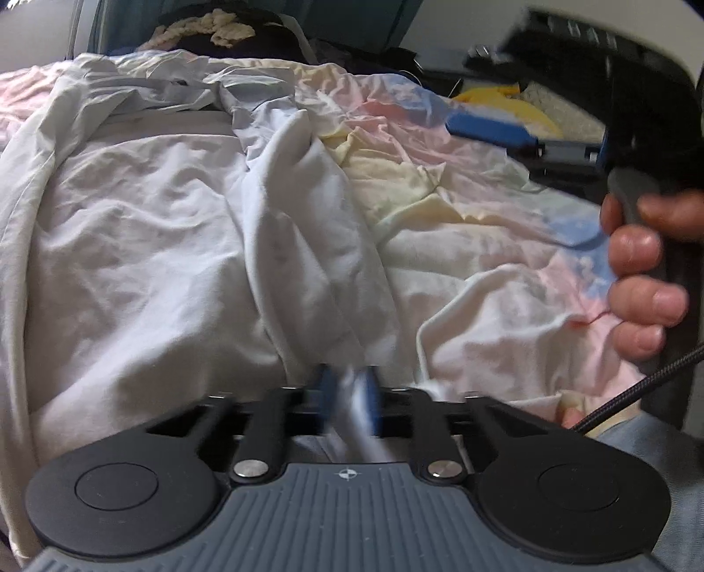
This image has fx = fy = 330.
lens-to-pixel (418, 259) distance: 257 millimetres
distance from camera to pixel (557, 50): 85 millimetres
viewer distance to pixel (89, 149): 192 millimetres
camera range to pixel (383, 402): 104 millimetres
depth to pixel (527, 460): 56 millimetres
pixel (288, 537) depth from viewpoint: 41 millimetres
